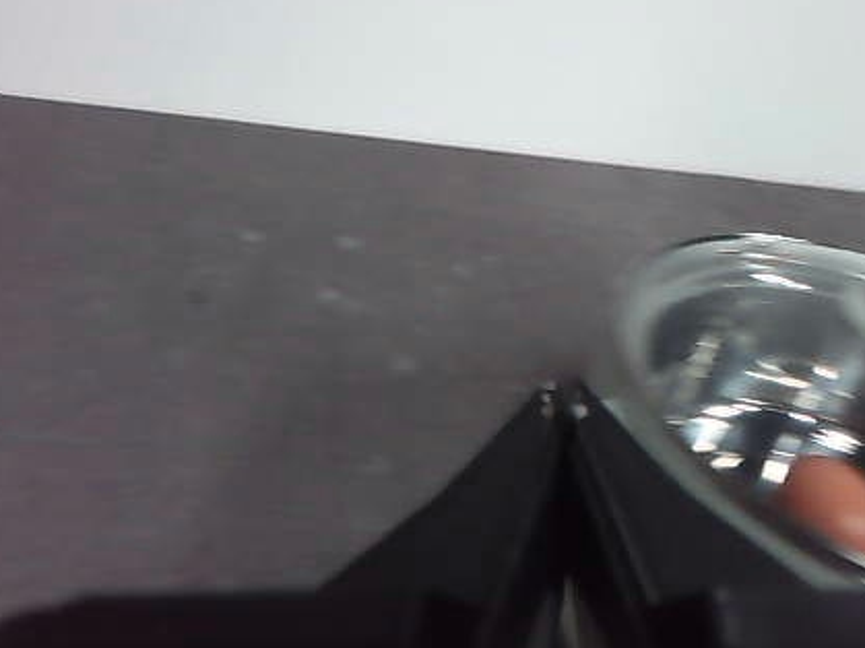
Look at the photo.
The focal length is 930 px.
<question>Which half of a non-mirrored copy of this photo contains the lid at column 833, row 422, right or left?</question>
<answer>right</answer>
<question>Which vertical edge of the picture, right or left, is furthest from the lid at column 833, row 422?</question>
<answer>left</answer>
